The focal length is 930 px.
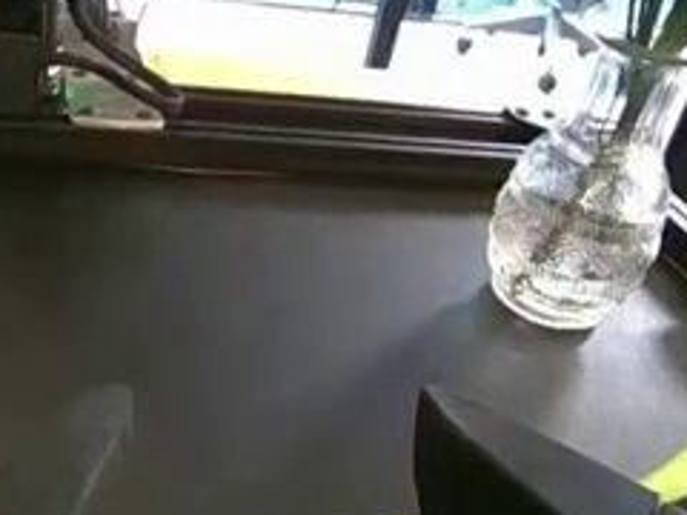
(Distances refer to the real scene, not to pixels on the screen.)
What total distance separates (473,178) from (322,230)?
5.22 inches

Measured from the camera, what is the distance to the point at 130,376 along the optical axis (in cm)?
34.8

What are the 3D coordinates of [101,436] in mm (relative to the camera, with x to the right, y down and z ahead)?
(-23, 17, 86)

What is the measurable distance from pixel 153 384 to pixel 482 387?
13.9cm

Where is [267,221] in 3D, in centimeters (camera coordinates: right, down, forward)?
(-4.1, -1.8, 48.0)

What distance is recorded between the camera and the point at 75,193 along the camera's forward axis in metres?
0.457

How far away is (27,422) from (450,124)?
0.376 m

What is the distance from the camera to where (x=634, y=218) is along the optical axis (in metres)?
0.417

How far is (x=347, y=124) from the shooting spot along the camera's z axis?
1.927 feet

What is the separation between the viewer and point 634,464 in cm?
38.0

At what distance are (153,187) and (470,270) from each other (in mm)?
169

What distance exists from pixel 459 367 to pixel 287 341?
0.075 m

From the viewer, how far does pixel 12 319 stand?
0.360 m

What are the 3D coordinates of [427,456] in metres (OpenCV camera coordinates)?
(0.009, 0.021, 0.102)

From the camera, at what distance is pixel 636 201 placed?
41.5cm

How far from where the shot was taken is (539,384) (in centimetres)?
41.3

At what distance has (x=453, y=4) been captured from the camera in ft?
11.874
